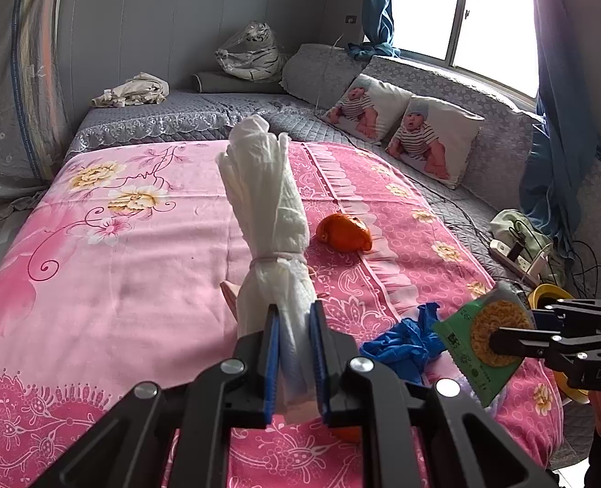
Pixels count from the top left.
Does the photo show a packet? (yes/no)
yes
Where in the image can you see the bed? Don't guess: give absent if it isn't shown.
column 134, row 262
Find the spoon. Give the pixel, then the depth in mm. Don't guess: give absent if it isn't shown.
absent
